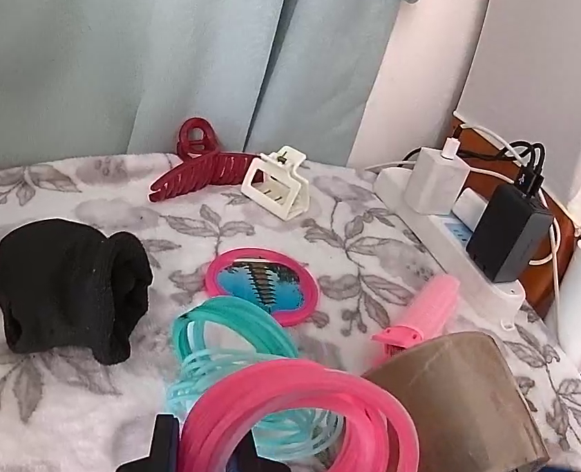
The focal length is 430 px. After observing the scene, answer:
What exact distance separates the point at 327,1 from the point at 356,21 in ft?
0.146

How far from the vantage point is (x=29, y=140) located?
0.304 m

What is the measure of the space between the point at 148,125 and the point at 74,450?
0.871 ft

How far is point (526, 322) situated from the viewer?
1.052 feet

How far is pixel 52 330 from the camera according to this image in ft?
0.541

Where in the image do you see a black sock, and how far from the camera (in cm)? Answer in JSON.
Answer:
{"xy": [67, 293], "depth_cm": 16.9}

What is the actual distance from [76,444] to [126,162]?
0.807ft

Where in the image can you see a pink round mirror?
(263, 285)

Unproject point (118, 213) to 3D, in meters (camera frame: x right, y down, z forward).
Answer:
(-0.127, -0.020, 0.301)

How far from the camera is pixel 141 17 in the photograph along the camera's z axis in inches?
10.92

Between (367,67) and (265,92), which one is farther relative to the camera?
(367,67)

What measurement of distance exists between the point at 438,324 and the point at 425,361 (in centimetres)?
12.0

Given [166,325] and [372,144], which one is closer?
[166,325]

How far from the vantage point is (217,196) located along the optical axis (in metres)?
0.348

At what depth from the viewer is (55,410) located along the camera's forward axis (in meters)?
0.162

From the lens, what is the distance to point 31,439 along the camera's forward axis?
0.480 ft

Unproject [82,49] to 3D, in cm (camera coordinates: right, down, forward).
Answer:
(-14.9, -15.4, 28.0)

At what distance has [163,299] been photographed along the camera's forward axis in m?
0.239

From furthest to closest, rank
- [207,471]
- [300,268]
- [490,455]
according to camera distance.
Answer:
[300,268] → [490,455] → [207,471]
